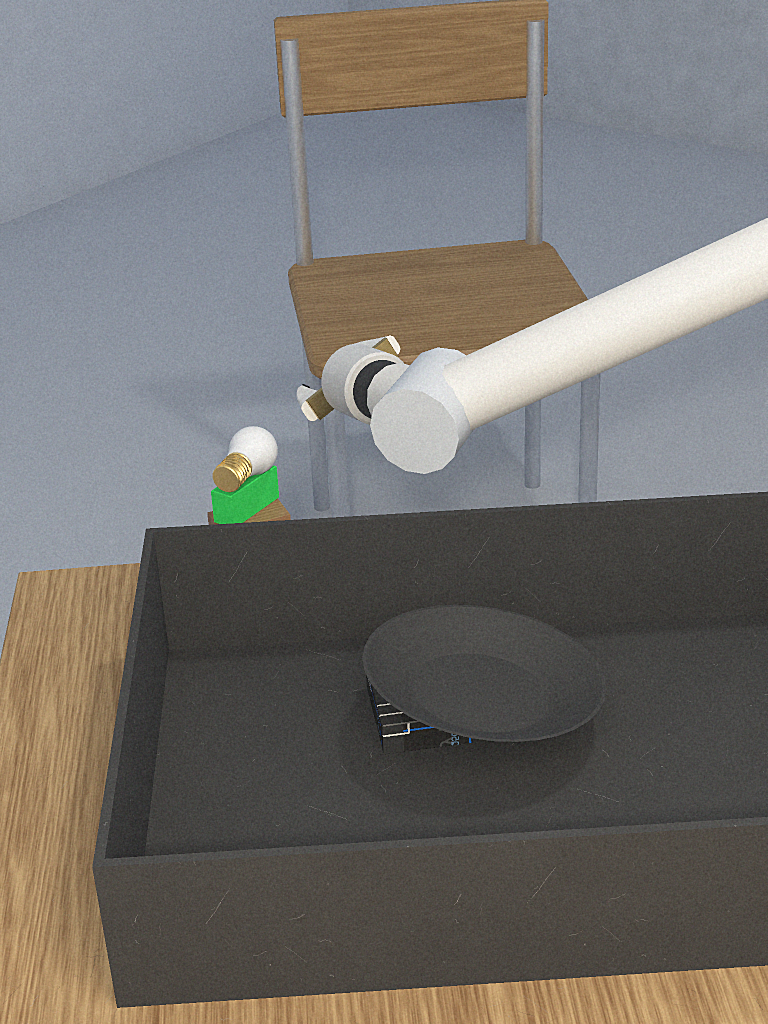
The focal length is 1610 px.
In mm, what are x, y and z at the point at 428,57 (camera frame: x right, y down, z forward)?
(68, -700, 2474)

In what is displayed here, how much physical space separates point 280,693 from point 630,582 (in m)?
0.309

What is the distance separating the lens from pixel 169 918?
99.4 cm

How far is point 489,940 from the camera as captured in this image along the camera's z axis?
39.99 inches

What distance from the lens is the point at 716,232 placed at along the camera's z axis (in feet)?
12.870

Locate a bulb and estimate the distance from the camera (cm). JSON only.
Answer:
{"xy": [246, 458], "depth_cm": 135.2}

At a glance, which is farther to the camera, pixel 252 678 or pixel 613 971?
pixel 252 678

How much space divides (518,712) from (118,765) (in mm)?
327

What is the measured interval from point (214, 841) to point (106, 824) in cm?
16.9

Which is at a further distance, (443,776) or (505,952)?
(443,776)

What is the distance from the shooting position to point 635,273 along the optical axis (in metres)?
3.718

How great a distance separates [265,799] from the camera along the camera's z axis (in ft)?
3.923

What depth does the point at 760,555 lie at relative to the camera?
4.424 ft

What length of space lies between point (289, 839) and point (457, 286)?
1.477m

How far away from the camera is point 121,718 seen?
1096 mm

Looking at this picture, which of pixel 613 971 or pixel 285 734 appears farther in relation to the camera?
pixel 285 734

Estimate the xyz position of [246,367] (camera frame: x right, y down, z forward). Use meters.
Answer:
(-0.288, -0.302, 3.362)

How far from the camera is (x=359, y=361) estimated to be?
57.08 inches
